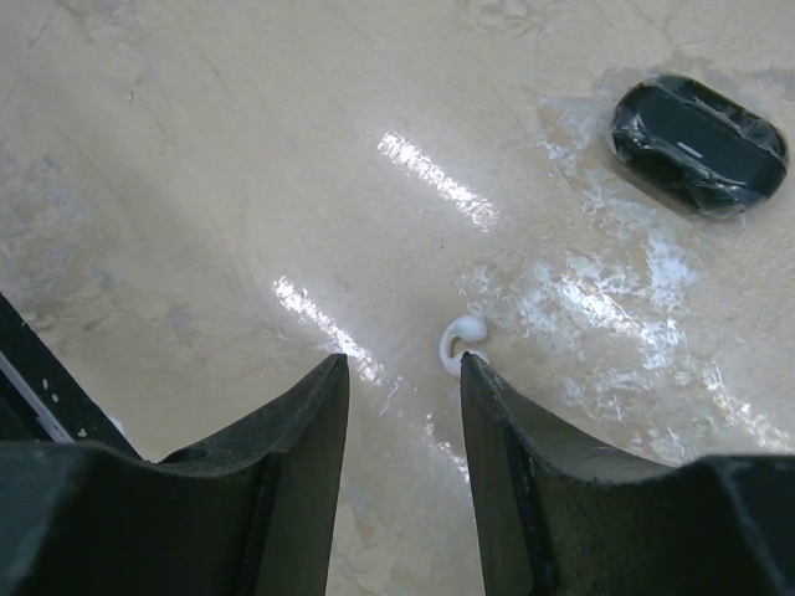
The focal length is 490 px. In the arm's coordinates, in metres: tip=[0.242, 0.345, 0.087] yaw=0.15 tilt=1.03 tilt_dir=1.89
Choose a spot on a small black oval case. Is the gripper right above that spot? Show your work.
Small black oval case: at (704, 149)
Spot straight below the gripper: (447, 366)
Gap right in the picture ≈ 0.102 m
Gap up in the picture ≈ 0.079 m
Picture right, in the arm's axes = (cos(yaw), sin(yaw)) = (cos(0.15), sin(0.15)) = (0.989, 0.149)
Picture up, in the arm's axes = (-sin(yaw), cos(yaw)) = (-0.149, 0.989)
Move = gap right * picture right + gap up * picture up = 0.102 * (0.989, 0.149) + 0.079 * (-0.149, 0.989) = (0.089, 0.093) m
Goal = tip + move = (0.242, 0.345) + (0.089, 0.093) = (0.331, 0.438) m
Distance to move = sqrt(0.089^2 + 0.093^2) = 0.129 m
Lined up (within 0.02 m)? 0.129 >= 0.02, so no
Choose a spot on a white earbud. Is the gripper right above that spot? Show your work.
White earbud: at (470, 329)
Spot straight below the gripper: (447, 366)
Gap right in the picture ≈ 0.010 m
Gap up in the picture ≈ 0.016 m
Picture right, in the arm's axes = (cos(yaw), sin(yaw)) = (cos(0.15), sin(0.15)) = (0.989, 0.149)
Picture up, in the arm's axes = (-sin(yaw), cos(yaw)) = (-0.149, 0.989)
Move = gap right * picture right + gap up * picture up = 0.010 * (0.989, 0.149) + 0.016 * (-0.149, 0.989) = (0.008, 0.017) m
Goal = tip + move = (0.242, 0.345) + (0.008, 0.017) = (0.250, 0.362) m
Distance to move = sqrt(0.008^2 + 0.017^2) = 0.019 m
Lined up (within 0.02 m)? 0.019 < 0.02, so yes
